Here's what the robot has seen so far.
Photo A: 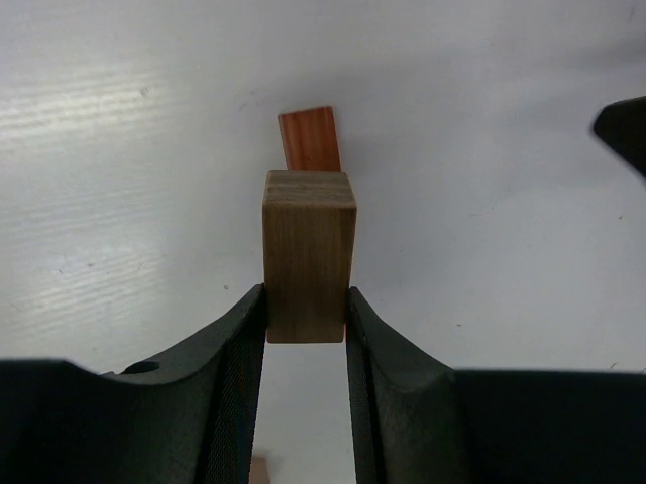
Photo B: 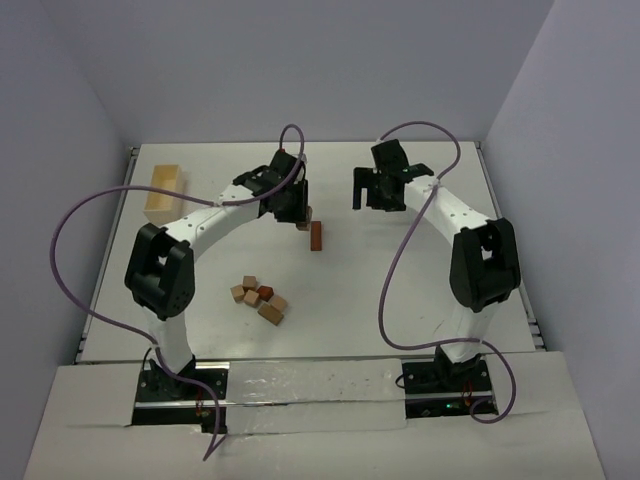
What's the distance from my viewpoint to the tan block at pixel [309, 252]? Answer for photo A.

13 centimetres.

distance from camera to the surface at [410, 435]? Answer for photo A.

5 centimetres.

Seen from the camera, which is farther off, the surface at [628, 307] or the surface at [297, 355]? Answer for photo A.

The surface at [628, 307].

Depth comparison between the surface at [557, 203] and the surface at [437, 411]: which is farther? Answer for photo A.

The surface at [557, 203].

